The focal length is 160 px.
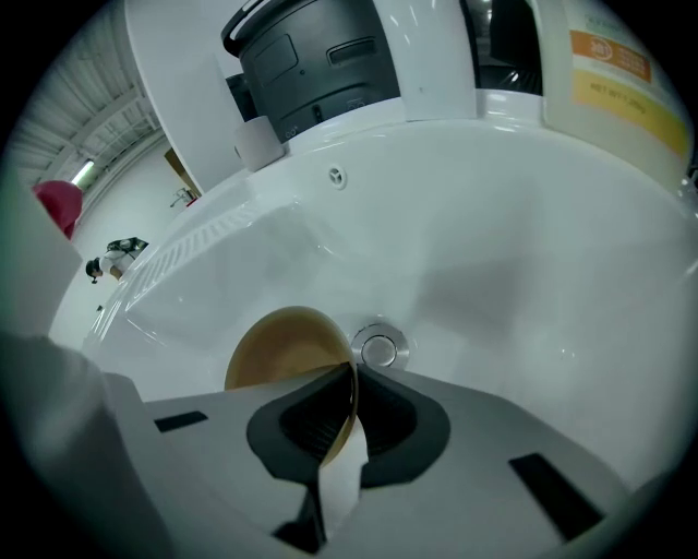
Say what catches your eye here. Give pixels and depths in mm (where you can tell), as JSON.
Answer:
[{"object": "chrome drain", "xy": [378, 351]}, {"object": "bowl", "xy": [286, 344], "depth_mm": 137}]

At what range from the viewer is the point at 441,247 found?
0.117 metres

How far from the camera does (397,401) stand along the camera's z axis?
0.223 feet

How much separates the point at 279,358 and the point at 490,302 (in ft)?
0.602

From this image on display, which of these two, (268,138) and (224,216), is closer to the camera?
(268,138)

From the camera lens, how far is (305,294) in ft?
0.682

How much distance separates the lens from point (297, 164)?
173 millimetres

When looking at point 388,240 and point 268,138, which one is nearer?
point 388,240

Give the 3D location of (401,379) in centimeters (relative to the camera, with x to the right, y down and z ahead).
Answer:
(2.6, 5.2, 8.1)

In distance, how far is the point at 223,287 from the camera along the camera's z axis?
18.4 cm

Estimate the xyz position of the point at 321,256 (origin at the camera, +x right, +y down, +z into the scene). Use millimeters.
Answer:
(-46, -40, 232)

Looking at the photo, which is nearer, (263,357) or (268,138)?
(263,357)

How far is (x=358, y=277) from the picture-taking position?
19.7 cm

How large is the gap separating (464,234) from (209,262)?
269 mm

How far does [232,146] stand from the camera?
39.7 centimetres

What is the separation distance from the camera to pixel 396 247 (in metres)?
0.147

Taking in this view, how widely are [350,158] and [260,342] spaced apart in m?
0.182

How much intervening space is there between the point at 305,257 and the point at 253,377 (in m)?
0.164
